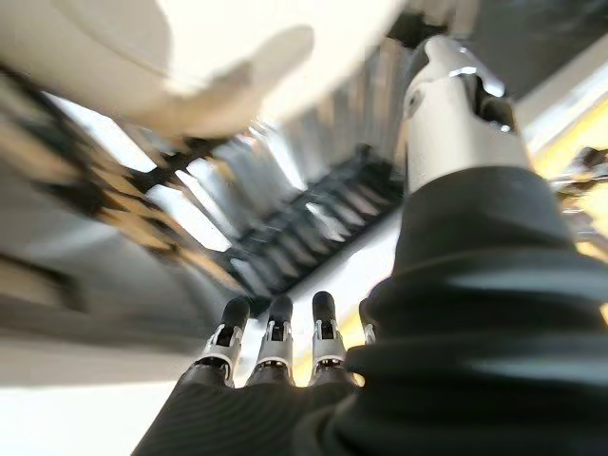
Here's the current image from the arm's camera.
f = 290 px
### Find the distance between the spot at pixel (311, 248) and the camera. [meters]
roughly 0.269 meters

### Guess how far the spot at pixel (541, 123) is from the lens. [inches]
roughly 12.7 inches

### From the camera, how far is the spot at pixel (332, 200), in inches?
roughly 11.1 inches

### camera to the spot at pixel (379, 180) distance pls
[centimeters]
roughly 28.9 centimeters

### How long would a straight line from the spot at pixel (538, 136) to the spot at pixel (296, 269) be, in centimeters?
roughly 31.2 centimeters

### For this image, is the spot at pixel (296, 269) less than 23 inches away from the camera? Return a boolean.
true

